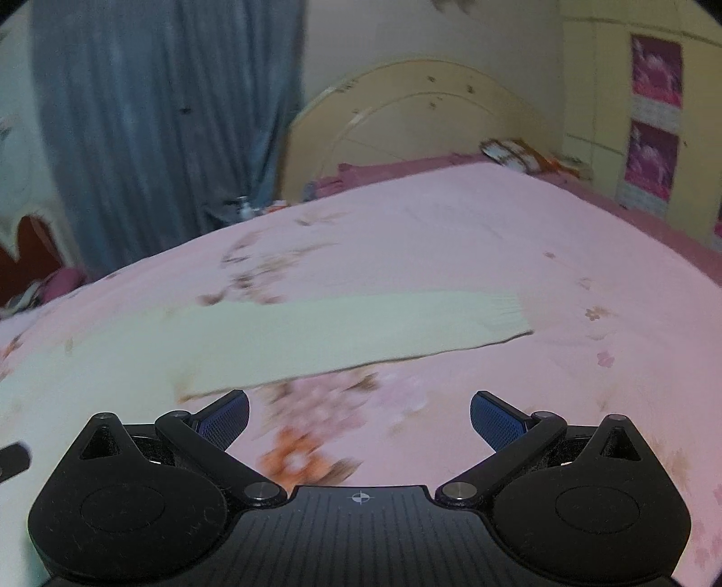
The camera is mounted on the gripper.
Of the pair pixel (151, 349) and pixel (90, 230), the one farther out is pixel (90, 230).
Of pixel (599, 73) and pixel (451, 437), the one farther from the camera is pixel (599, 73).
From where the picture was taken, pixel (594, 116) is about 155.9 cm away.
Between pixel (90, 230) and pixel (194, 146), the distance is 66.7 cm.
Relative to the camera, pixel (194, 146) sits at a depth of 123.3 cm.
